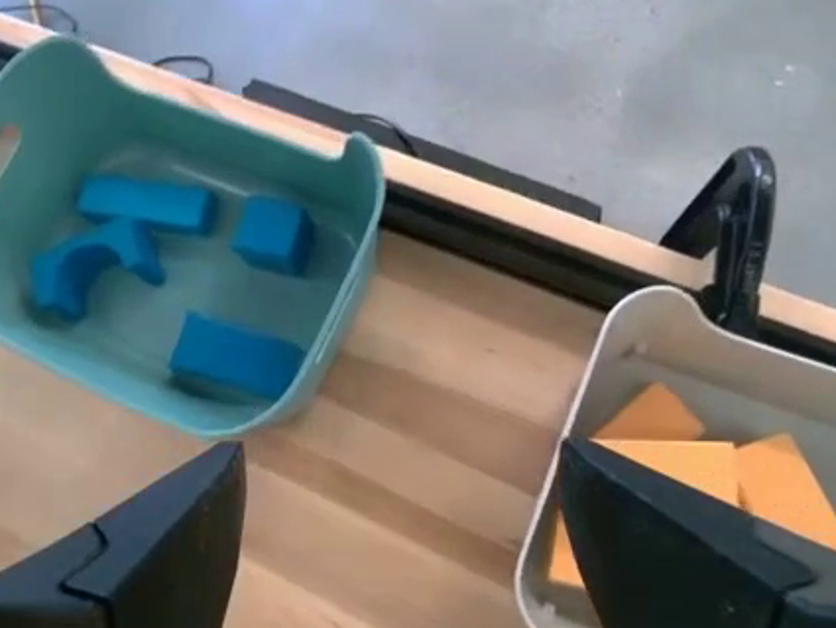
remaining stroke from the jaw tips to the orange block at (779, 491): 13.1 cm
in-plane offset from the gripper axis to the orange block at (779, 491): 16.8 cm right / 8.9 cm down
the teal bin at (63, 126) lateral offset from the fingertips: 16.6 cm left
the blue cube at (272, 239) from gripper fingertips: 23.0 cm
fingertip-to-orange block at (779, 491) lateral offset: 16.8 cm right
